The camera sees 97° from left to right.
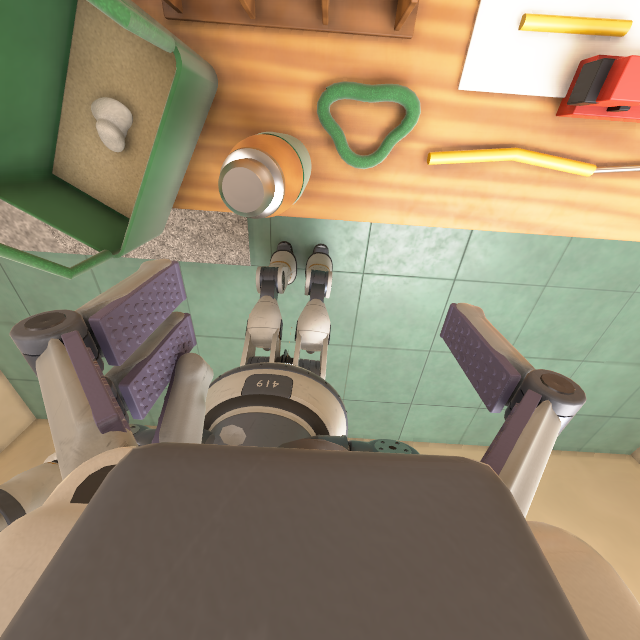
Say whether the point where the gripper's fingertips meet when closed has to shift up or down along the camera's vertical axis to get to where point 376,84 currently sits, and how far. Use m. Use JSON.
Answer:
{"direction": "up", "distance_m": 0.336}

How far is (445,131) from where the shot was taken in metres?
0.448

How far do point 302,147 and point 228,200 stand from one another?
8.24 inches

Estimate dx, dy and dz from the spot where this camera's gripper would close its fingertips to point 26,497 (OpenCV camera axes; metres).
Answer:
(-0.325, 0.201, 0.179)

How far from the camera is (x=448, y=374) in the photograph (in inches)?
67.50

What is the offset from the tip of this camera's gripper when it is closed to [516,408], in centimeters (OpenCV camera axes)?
(5.6, 2.8, -5.5)

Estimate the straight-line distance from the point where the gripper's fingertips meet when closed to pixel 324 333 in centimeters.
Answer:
70.7

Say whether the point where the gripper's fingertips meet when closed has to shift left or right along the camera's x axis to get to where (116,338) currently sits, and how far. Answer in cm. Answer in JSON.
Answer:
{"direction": "left", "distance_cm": 6.2}

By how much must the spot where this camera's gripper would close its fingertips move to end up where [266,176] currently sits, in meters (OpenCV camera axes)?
(-0.042, -0.113, 0.095)

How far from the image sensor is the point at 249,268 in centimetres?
137.3

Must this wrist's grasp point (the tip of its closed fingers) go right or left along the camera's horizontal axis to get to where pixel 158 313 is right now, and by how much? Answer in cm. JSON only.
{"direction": "left", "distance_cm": 6.0}

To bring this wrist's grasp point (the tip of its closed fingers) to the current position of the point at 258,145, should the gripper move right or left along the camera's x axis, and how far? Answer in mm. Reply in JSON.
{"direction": "left", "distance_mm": 56}

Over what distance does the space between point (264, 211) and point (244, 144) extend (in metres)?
0.067

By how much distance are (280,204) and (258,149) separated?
0.155 ft

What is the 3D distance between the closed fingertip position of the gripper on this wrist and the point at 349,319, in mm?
1394

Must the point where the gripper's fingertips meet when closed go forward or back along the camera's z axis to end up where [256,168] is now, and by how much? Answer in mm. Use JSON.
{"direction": "forward", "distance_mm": 90}

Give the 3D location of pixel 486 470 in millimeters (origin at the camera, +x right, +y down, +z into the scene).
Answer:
(13, 12, 22)

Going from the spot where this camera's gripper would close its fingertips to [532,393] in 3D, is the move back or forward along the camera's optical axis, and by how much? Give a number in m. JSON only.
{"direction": "back", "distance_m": 0.051}

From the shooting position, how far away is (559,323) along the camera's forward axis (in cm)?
149.9

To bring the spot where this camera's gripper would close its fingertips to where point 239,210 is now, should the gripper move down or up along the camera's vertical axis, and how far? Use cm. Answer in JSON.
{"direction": "up", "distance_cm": 8.9}
